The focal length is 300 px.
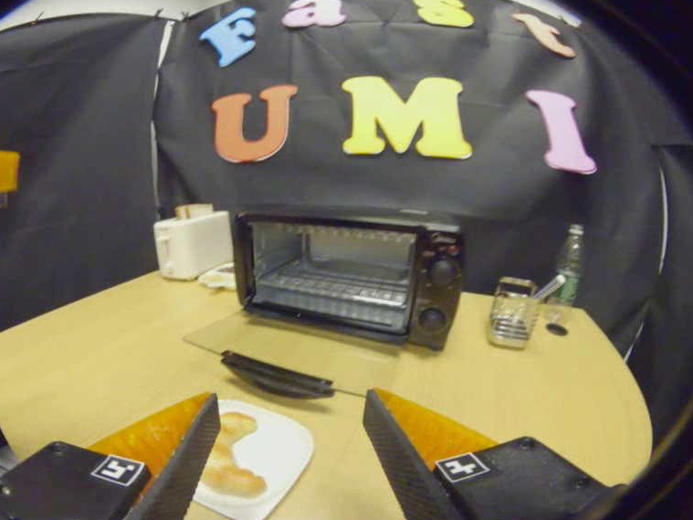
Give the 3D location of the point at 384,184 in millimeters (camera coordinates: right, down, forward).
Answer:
(115, -243, 809)

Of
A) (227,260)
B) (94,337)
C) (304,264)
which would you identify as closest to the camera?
(94,337)

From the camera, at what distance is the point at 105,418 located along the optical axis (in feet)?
0.65

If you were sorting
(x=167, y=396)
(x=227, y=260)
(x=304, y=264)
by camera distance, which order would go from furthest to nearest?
(x=227, y=260)
(x=304, y=264)
(x=167, y=396)

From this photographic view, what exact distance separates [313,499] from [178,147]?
1.15 meters

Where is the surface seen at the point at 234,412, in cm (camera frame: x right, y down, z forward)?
(-10.9, 17.9, 24.8)

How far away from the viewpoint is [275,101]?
2.661 feet

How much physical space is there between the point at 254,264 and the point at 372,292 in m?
0.22

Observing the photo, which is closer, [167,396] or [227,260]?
[167,396]

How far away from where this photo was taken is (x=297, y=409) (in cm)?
28.0

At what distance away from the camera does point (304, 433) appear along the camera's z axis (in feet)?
0.78

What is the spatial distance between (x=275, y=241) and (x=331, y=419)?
1.273ft

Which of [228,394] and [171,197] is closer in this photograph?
[228,394]

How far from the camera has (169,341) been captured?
38.5 cm

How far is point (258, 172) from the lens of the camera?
86.8 centimetres

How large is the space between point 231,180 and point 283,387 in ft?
2.69

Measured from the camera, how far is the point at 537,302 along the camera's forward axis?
399mm

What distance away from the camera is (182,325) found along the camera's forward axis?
1.439ft

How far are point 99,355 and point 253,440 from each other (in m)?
0.31

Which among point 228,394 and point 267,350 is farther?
point 267,350

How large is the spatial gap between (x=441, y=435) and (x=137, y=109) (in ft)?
4.00

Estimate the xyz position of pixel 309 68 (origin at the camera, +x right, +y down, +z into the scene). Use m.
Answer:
(-0.076, -0.718, 0.767)

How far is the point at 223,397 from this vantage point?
11.14 inches
